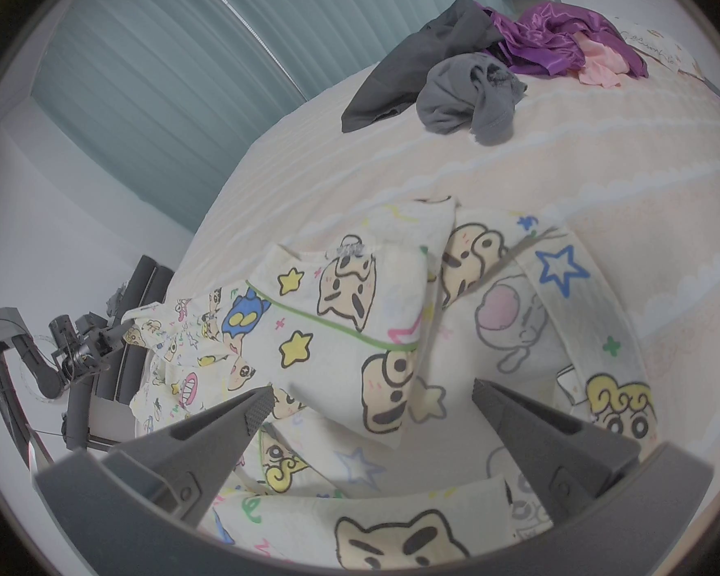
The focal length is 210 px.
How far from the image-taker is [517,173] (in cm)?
11.6

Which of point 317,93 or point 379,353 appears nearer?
point 379,353

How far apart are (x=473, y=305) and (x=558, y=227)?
7.0 cm

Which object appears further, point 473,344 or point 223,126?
point 223,126

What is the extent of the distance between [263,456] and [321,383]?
0.070 meters

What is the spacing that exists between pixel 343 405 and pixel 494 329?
7.8 cm

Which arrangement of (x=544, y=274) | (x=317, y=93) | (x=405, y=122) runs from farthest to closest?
(x=317, y=93) > (x=405, y=122) > (x=544, y=274)

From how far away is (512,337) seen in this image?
3.23 inches

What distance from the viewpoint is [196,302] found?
29.5cm

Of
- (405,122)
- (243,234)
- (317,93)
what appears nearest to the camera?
(405,122)

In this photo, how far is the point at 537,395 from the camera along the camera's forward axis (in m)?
0.066

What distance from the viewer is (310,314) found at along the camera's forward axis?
0.120m

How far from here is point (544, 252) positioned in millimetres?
87

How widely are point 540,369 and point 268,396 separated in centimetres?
12.0

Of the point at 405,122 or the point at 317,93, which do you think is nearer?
the point at 405,122

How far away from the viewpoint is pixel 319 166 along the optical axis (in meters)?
0.277

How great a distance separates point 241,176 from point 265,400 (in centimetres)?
75.4

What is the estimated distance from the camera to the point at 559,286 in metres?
0.076

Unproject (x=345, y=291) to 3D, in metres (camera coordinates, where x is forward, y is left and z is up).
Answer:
(0.110, 0.007, -0.002)

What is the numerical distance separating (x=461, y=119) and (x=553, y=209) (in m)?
0.133

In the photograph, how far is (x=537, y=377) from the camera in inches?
2.71

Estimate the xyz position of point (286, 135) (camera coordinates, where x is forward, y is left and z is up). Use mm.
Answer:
(560, 236, 481)

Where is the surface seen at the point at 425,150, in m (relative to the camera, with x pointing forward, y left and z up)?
(0.178, -0.063, 0.135)
